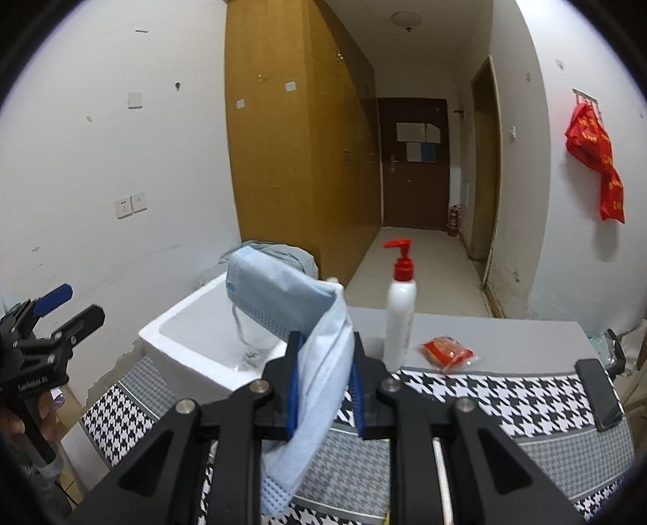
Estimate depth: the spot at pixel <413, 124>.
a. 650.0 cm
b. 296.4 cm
b
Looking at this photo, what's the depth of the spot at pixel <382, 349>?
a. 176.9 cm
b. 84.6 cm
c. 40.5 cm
c
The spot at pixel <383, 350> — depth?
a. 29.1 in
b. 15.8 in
b
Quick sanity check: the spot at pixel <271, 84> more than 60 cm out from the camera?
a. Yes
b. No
a
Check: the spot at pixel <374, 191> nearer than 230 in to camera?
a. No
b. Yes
b
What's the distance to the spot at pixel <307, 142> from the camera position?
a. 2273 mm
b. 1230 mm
b
